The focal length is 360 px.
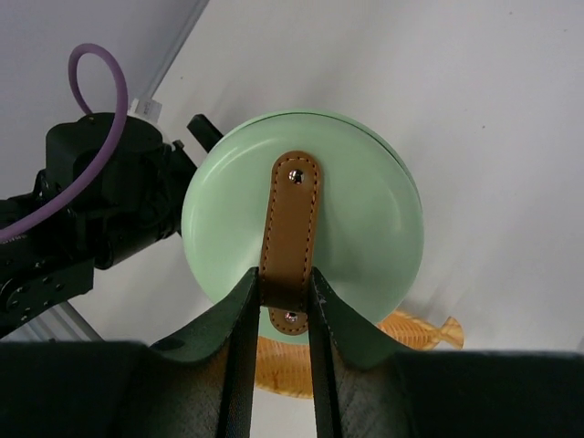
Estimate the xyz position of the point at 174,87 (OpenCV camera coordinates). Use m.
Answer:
(-0.185, -0.213, 0.560)

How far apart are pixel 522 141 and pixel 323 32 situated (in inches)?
11.32

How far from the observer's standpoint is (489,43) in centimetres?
41.1

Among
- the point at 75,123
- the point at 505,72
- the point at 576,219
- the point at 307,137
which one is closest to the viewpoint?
the point at 307,137

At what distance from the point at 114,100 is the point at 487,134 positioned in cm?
56.9

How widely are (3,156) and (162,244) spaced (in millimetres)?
262

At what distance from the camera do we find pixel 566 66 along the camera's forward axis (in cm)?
38.1

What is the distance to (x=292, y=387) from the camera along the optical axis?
0.406 meters

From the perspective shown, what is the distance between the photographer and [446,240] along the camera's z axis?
0.398m

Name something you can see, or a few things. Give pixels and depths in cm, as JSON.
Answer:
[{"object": "lid", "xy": [365, 219], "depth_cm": 14.7}]

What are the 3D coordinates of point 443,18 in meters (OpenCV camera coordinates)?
(0.186, -0.249, 0.433)

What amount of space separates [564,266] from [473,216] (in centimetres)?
9.8

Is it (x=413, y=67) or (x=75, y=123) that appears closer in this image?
(x=75, y=123)

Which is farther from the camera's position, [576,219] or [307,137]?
[576,219]

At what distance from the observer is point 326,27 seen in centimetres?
48.5

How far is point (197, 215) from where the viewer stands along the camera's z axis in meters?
0.155

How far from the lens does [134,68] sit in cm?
59.8

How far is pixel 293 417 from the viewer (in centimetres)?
42.8
